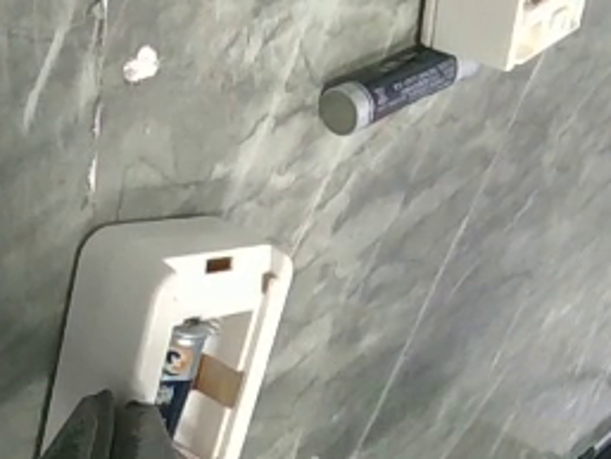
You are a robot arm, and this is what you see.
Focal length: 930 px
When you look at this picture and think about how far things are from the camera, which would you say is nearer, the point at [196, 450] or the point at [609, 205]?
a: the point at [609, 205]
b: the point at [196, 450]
b: the point at [196, 450]

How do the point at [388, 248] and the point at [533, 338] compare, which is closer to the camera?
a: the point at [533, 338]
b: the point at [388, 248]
b: the point at [388, 248]

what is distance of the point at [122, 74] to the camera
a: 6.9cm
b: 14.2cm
b: 14.2cm

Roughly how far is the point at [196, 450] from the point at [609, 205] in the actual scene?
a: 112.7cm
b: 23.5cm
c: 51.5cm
b: 23.5cm

